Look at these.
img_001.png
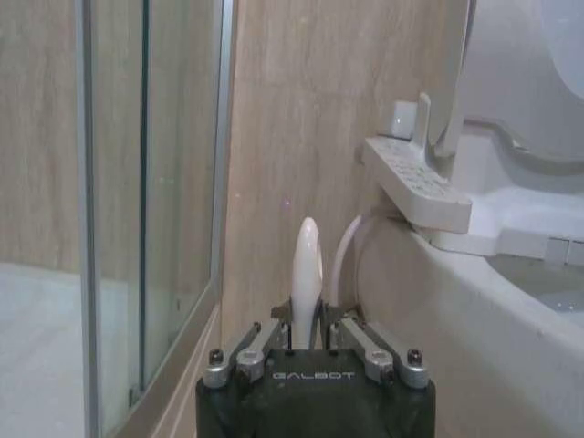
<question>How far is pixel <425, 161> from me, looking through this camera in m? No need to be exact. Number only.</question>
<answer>0.47</answer>
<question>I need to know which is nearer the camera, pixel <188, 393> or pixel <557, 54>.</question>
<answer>pixel <557, 54></answer>
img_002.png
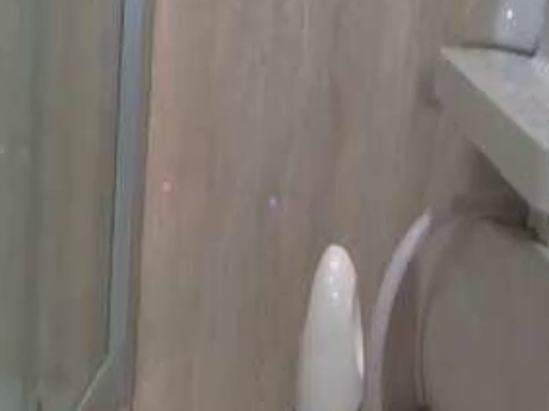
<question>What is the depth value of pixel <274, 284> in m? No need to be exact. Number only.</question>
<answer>0.77</answer>
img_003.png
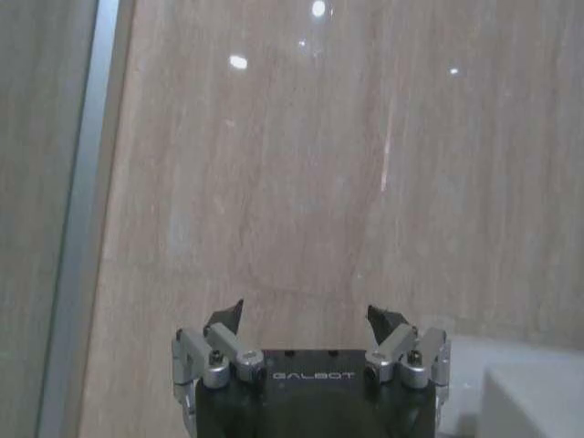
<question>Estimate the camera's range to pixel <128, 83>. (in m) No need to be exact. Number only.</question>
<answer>0.48</answer>
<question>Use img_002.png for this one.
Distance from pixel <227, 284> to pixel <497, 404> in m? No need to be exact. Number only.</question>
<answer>0.38</answer>
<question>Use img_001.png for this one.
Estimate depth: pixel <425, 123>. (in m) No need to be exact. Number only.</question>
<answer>0.49</answer>
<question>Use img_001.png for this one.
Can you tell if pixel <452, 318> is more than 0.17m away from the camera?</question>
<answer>Yes.</answer>
